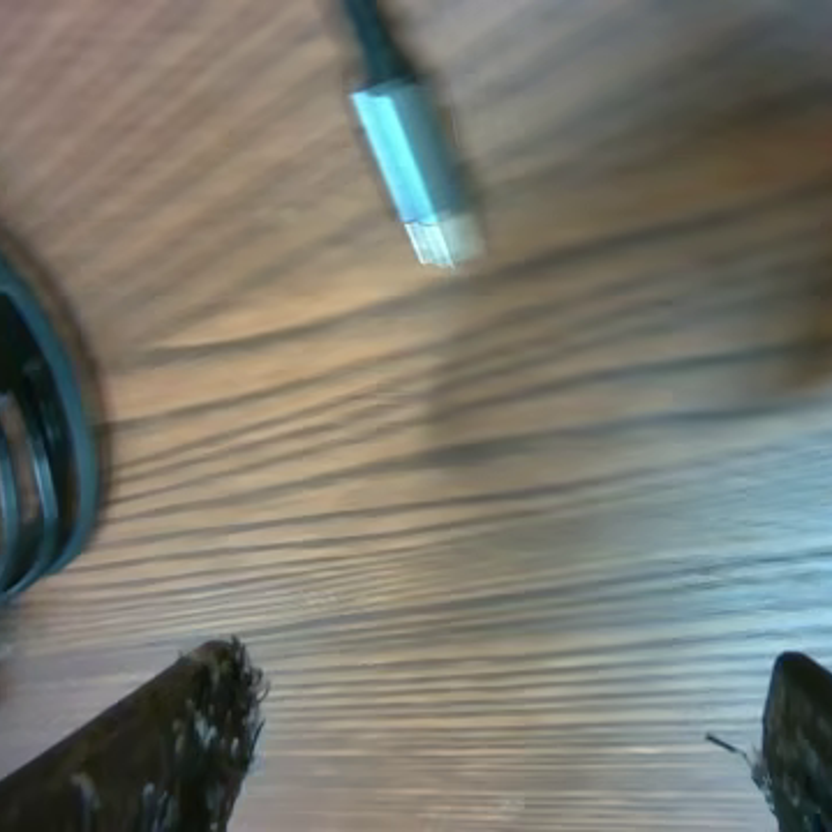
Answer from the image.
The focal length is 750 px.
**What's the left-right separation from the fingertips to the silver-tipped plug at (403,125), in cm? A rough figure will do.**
For the silver-tipped plug at (403,125): 2 centimeters to the left.

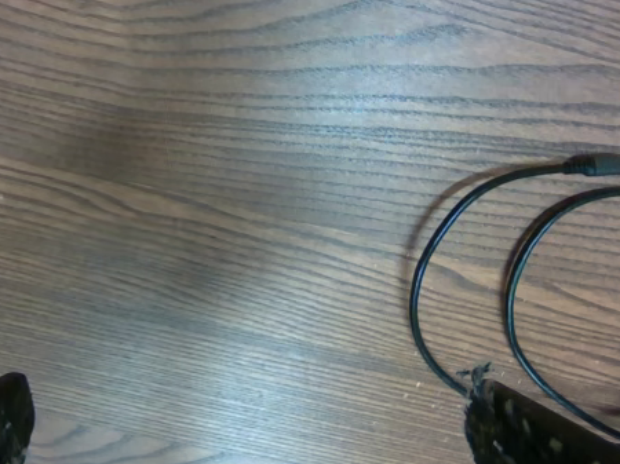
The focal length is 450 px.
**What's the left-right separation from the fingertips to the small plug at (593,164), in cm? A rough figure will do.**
For the small plug at (593,164): 19 centimeters to the right.

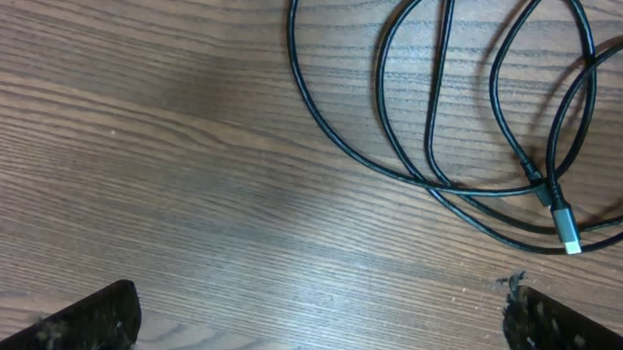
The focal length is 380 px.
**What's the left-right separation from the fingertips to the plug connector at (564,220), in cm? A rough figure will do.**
For the plug connector at (564,220): 16 centimeters to the right.

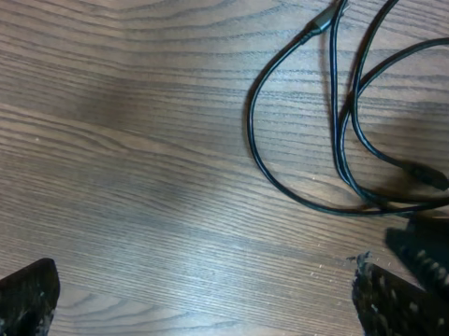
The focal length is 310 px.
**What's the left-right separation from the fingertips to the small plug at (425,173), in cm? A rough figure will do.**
For the small plug at (425,173): 19 centimeters to the right.

